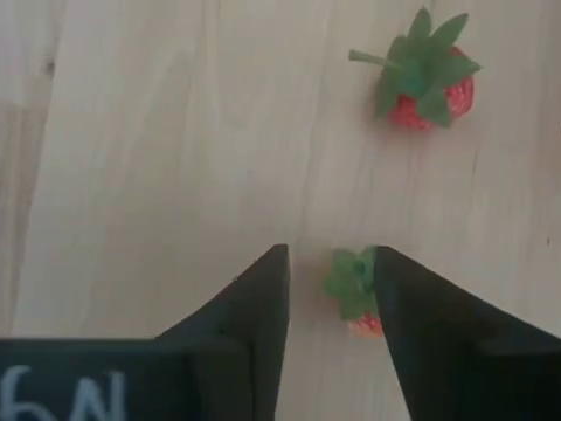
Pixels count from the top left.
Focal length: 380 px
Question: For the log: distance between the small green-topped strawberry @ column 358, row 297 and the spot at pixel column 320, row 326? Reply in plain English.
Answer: That's roughly 1.6 centimetres.

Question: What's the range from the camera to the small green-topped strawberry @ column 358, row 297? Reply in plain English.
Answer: Approximately 13.0 centimetres.

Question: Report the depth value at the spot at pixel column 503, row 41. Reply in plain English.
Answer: About 14.0 centimetres.

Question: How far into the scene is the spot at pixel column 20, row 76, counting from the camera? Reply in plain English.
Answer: Depth: 11.9 centimetres.

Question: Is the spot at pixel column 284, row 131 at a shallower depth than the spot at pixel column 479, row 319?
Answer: no

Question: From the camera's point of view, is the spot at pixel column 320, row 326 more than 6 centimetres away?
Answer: yes

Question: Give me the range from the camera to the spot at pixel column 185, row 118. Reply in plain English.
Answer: I'd estimate 12.5 centimetres.

